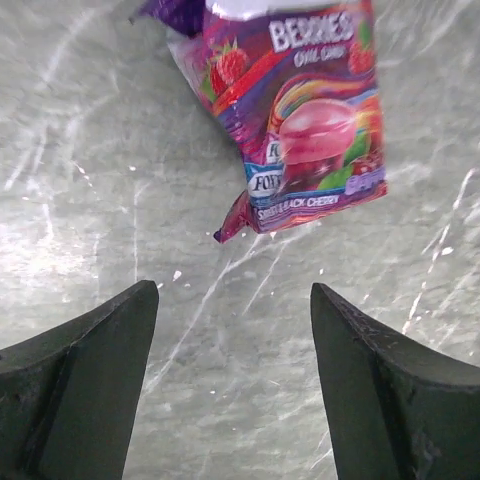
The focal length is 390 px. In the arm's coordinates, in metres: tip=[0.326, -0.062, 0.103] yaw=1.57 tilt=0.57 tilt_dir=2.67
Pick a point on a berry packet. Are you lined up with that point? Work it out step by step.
Berry packet: at (271, 54)
Where the gripper would land: (208, 216)
Error right in the image ≈ 0.020 m
Error up in the image ≈ 0.085 m
Image right, in the arm's axes = (cos(yaw), sin(yaw)) = (cos(1.57), sin(1.57)) = (0.001, 1.000)
Image up, in the arm's axes = (-sin(yaw), cos(yaw)) = (-1.000, 0.001)
Move = error right * image right + error up * image up = 0.020 * (0.001, 1.000) + 0.085 * (-1.000, 0.001) = (-0.085, 0.020) m
Goal = tip + move = (0.326, -0.062) + (-0.085, 0.020) = (0.241, -0.042) m
Length of the move = sqrt((-0.085)^2 + 0.020^2) = 0.087 m
Lined up (within 0.02 m)? 0.087 >= 0.02, so no
